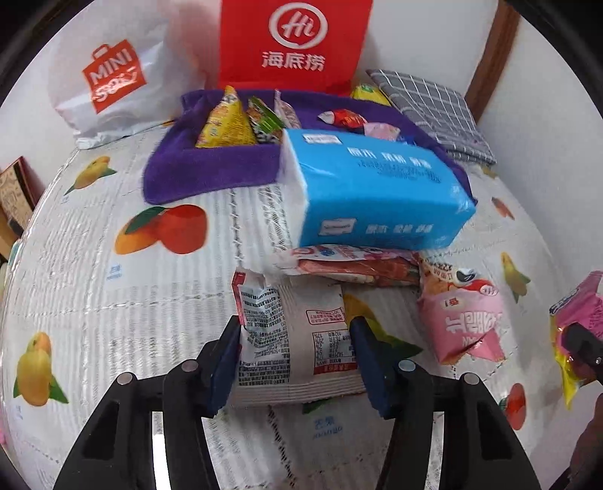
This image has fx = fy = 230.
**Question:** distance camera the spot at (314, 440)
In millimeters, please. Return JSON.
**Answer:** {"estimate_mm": 97}

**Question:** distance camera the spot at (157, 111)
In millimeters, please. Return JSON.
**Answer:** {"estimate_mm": 242}

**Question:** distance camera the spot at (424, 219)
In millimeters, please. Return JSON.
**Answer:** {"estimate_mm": 149}

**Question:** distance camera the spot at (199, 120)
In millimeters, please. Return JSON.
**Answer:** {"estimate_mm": 196}

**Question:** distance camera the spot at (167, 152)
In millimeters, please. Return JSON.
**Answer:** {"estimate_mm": 163}

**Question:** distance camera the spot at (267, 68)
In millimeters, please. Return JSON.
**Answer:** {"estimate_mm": 261}

